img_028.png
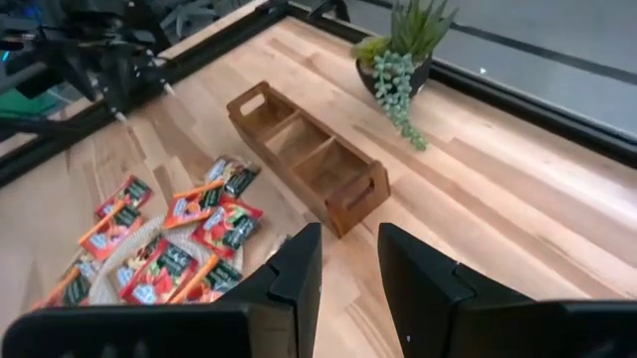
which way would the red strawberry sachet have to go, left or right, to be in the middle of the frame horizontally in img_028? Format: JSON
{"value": "right"}

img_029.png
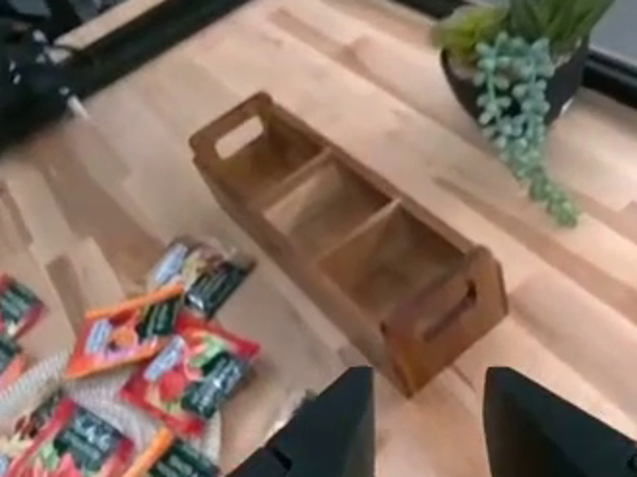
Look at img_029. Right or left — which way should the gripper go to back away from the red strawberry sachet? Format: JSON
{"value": "right"}

